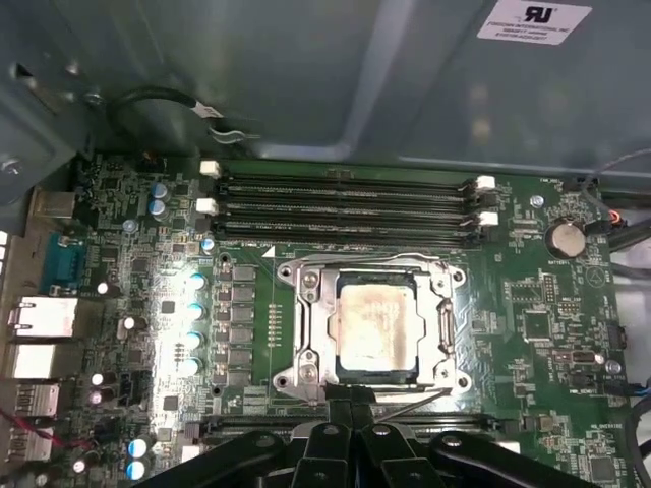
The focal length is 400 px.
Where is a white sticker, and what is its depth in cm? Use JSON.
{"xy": [521, 20], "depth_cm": 12.9}
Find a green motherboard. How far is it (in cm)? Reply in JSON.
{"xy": [539, 343], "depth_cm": 22.3}
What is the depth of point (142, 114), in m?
0.183
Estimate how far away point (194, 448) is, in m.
0.179
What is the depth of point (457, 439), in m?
0.110
